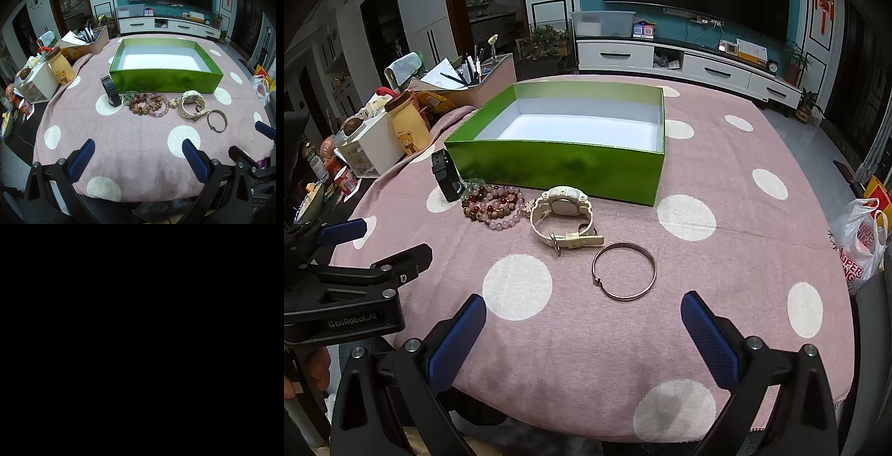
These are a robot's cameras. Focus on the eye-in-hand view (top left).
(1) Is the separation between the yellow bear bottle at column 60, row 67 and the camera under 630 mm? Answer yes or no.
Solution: Yes
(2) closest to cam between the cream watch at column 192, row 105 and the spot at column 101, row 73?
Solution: The cream watch at column 192, row 105
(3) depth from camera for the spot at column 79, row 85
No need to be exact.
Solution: 307 mm
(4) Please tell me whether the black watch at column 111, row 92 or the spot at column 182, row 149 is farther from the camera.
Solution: The black watch at column 111, row 92
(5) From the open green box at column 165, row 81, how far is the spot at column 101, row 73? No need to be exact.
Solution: 218 mm
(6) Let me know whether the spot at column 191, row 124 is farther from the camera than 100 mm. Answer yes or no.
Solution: Yes
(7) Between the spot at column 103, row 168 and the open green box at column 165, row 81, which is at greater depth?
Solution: The open green box at column 165, row 81
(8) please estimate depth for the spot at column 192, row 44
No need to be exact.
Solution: 306 mm
